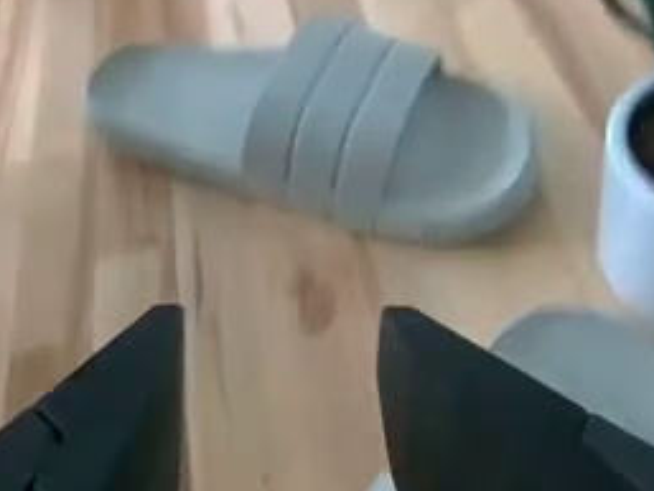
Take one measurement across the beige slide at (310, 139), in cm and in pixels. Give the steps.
Real size ≈ 9.9 cm
Endpoints: (290, 204), (348, 22)
Size in the image = sqrt((348 - 290)^2 + (204 - 22)^2) = 191 px
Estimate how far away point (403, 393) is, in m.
0.092
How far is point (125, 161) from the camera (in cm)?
48.9
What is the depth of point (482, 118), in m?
0.400
